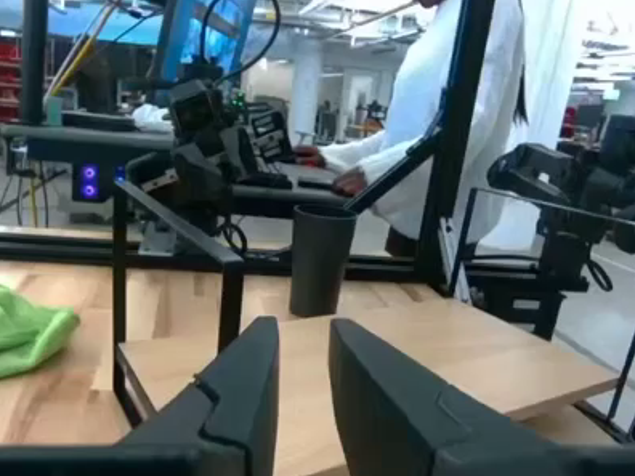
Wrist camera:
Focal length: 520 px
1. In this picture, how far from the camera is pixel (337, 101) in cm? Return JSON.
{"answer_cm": 436.0}
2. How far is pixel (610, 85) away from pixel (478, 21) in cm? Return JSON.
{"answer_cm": 438.2}
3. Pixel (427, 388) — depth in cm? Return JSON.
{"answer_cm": 7.4}
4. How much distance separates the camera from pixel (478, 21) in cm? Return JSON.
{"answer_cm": 73.5}
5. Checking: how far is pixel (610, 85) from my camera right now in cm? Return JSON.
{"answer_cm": 446.2}
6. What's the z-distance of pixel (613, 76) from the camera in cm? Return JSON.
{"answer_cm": 443.8}
